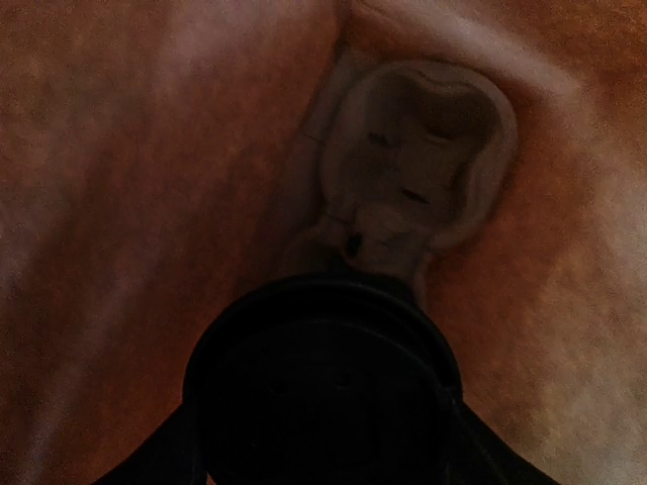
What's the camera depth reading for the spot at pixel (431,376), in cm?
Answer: roughly 8.1 centimeters
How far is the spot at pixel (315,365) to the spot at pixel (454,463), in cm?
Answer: roughly 4.2 centimeters
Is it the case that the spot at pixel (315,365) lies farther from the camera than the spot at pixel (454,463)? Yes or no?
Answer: yes
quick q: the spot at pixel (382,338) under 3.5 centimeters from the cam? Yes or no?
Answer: no
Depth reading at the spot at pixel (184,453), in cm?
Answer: roughly 6.5 centimeters
